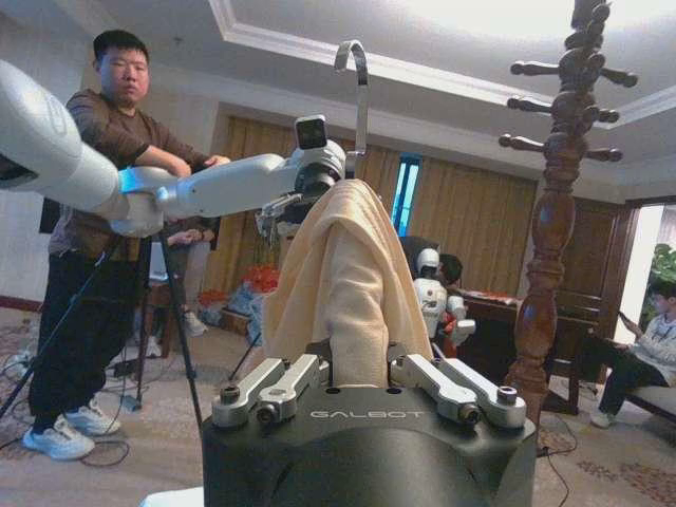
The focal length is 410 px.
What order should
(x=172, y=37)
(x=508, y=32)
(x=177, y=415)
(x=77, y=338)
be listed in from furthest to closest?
1. (x=172, y=37)
2. (x=508, y=32)
3. (x=177, y=415)
4. (x=77, y=338)

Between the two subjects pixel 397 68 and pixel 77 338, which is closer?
pixel 77 338

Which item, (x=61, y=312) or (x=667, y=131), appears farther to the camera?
(x=667, y=131)

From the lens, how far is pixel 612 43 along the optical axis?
2.652m

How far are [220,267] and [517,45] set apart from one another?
11.824 feet

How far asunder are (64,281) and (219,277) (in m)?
3.250

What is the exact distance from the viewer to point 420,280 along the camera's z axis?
2813 millimetres

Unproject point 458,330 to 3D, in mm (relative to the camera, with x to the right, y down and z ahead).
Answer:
(806, 476, 2638)

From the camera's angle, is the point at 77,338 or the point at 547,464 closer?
the point at 77,338

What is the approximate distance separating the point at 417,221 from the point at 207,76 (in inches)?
114.82

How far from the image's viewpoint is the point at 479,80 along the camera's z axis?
3491 mm

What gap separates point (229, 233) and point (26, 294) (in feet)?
6.534

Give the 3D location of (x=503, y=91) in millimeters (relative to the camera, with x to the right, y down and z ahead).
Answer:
(1462, -1411, 3523)

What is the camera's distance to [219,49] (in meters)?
3.495

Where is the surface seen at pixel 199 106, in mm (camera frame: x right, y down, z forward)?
(-1367, -1532, 4212)

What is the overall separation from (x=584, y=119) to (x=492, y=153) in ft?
13.021

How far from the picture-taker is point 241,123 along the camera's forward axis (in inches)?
186.06

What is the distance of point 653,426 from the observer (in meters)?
3.453

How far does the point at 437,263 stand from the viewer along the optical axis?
2.823 meters

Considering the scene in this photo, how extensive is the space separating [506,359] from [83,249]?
3.093 metres

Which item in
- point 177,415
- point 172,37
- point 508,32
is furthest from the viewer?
point 172,37

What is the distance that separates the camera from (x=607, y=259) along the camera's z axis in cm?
460.5

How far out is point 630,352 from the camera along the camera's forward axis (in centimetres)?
332.6
